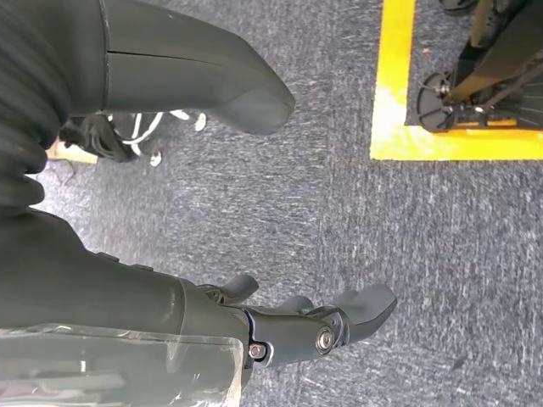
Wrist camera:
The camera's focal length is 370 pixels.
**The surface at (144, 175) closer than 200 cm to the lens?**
yes

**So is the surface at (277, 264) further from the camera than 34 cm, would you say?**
yes

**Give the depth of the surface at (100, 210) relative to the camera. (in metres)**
about 1.37 m

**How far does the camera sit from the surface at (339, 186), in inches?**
about 29 in

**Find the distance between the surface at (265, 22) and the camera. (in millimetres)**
about 891 mm

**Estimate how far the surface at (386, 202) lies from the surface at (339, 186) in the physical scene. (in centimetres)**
about 10 cm

